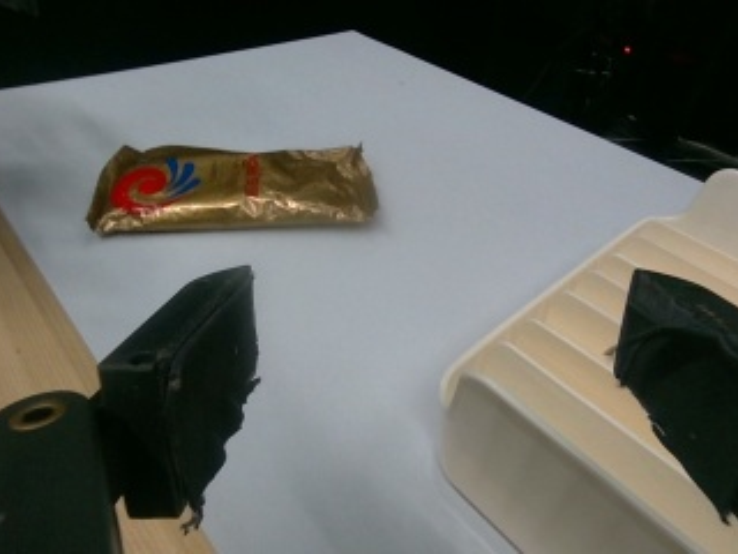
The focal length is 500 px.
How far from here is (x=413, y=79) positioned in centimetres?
59.9

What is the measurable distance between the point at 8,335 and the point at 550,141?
1.552 feet

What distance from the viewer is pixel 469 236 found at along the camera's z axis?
37.0cm

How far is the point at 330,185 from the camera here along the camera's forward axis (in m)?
0.372

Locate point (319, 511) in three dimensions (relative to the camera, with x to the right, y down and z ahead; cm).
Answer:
(-2.1, 10.0, 21.5)

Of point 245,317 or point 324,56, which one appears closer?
point 245,317

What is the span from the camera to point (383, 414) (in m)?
0.253

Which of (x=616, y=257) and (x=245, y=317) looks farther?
(x=616, y=257)

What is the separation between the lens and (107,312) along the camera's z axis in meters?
0.294

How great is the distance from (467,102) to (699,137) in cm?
175.5

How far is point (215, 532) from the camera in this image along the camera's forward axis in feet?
0.680

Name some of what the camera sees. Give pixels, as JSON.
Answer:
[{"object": "cream tray", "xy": [591, 347]}]

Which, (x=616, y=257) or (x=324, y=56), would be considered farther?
(x=324, y=56)

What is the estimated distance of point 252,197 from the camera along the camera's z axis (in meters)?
0.353

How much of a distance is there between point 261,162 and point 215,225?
6.2 centimetres

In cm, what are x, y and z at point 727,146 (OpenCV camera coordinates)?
(135.9, -49.4, 183.6)

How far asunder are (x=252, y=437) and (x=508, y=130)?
408 mm

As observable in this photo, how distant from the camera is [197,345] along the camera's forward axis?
0.240ft
